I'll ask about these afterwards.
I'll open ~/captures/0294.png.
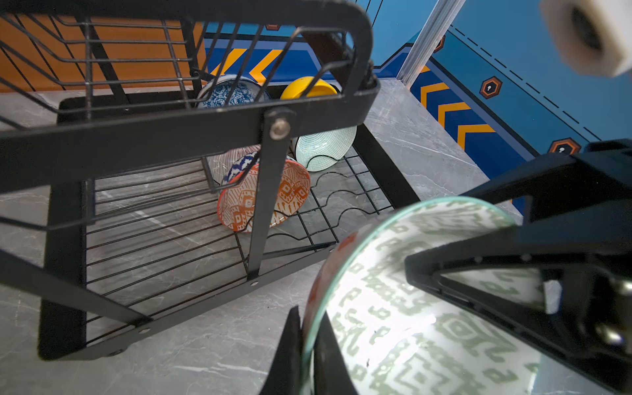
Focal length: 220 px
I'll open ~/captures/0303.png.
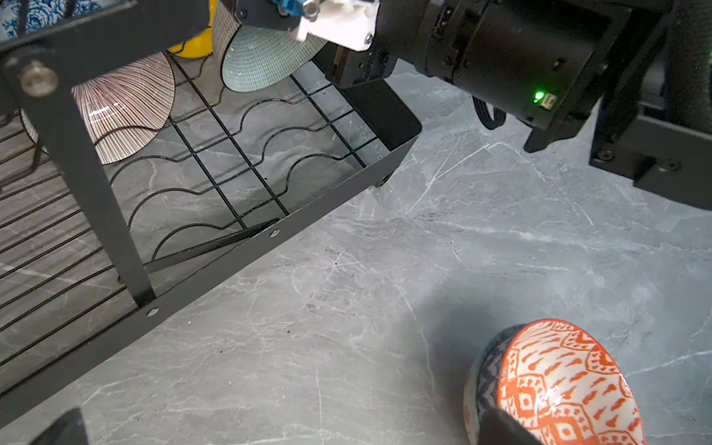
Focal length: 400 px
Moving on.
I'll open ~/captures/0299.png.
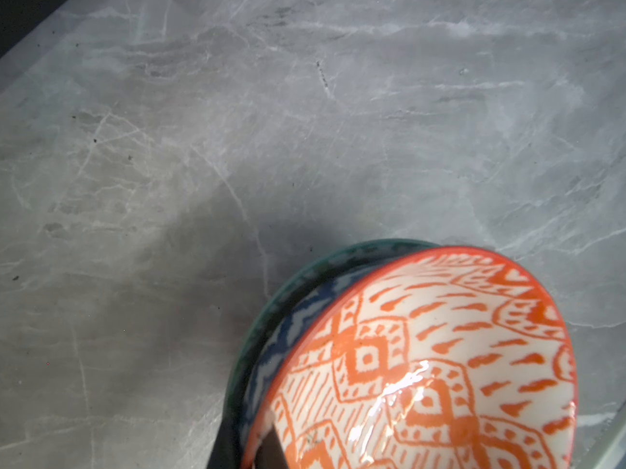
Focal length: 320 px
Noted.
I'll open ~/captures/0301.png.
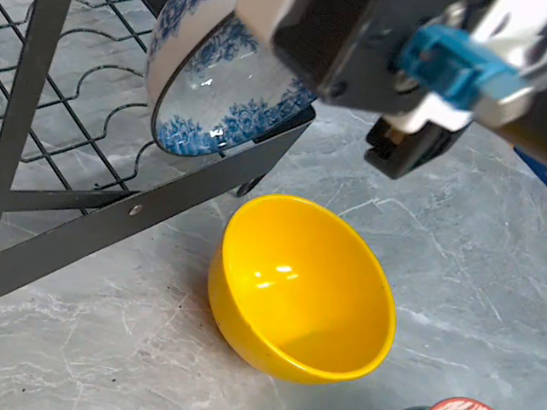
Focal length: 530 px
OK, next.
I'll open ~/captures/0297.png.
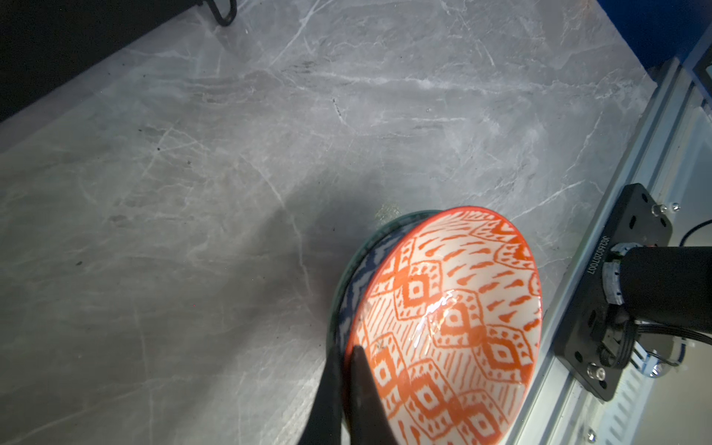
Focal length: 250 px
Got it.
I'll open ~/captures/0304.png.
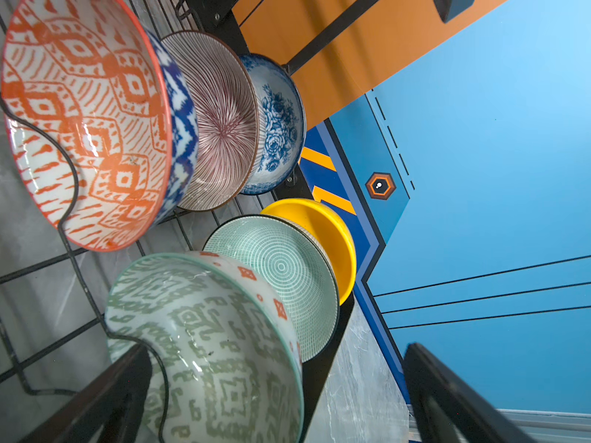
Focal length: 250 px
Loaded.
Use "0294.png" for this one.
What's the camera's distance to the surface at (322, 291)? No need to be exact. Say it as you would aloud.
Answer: Eight centimetres.
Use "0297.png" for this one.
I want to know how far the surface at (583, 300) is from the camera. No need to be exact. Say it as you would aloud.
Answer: Twenty-three centimetres.
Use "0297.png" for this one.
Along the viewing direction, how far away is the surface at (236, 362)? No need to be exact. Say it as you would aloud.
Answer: Fifteen centimetres.
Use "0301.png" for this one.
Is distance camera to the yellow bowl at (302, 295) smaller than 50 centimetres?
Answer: Yes.
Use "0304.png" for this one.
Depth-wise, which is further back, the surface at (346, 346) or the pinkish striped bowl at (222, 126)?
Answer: The surface at (346, 346).
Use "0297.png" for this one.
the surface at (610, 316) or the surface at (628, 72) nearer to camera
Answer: The surface at (610, 316).
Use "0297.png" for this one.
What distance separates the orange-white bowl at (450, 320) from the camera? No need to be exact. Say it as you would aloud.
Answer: Fourteen centimetres.
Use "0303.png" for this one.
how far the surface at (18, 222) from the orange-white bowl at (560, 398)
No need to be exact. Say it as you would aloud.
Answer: Forty-four centimetres.
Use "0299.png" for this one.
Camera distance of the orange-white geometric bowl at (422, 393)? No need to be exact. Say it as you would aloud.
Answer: Fifteen centimetres.
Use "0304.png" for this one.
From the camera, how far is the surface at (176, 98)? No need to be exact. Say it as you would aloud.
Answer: Eleven centimetres.
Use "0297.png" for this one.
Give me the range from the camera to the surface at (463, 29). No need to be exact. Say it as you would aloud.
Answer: Twenty-three centimetres.
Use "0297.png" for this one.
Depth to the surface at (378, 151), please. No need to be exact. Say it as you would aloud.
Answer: Nineteen centimetres.
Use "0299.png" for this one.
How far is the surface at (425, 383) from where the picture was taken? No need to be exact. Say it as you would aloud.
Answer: Fifteen centimetres.
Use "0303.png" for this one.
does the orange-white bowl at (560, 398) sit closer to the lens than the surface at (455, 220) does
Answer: Yes.
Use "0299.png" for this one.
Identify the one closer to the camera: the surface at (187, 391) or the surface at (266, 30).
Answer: The surface at (187, 391).
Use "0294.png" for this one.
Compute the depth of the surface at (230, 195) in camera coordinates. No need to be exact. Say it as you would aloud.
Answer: Twenty-eight centimetres.
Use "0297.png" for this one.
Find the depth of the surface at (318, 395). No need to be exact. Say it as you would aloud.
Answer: Seven centimetres.
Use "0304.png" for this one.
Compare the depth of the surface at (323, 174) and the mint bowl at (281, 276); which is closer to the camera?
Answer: The mint bowl at (281, 276).
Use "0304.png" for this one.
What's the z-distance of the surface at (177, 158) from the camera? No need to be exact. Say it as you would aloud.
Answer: Eleven centimetres.
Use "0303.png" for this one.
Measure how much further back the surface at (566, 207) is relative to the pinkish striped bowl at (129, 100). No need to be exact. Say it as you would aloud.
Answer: Fifteen centimetres.
